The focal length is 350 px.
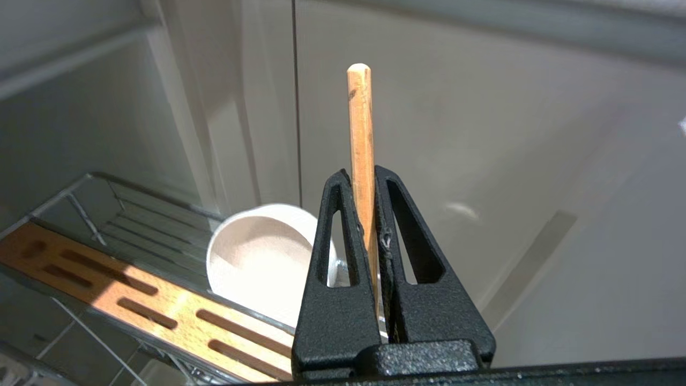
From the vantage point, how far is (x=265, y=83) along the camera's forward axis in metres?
0.369

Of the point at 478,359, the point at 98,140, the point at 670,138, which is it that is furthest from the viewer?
the point at 98,140

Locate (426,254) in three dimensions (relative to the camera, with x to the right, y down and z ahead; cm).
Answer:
(2.2, 1.5, 9.2)

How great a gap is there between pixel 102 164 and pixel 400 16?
0.394 m

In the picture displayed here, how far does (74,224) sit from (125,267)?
0.142m

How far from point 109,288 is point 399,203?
309 millimetres

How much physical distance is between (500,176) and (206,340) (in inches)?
11.59

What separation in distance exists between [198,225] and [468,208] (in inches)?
12.38

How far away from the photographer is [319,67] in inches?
13.02

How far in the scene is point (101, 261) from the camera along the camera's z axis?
33.1cm

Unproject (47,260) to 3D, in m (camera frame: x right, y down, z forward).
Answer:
(-0.278, 0.059, 0.329)

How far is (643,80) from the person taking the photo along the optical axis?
23.7cm

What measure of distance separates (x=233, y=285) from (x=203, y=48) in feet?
0.741

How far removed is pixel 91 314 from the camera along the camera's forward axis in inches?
11.58

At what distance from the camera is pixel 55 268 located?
323 millimetres

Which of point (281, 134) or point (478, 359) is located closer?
point (478, 359)

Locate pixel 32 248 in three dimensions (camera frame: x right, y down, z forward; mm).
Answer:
(-300, 49, 338)

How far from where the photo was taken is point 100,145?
40.9cm

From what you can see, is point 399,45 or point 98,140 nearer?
point 399,45

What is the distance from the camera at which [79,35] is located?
241 mm

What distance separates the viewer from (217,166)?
1.355 feet

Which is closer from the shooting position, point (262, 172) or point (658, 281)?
point (658, 281)

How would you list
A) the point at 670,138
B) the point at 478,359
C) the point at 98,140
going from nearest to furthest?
the point at 478,359 < the point at 670,138 < the point at 98,140
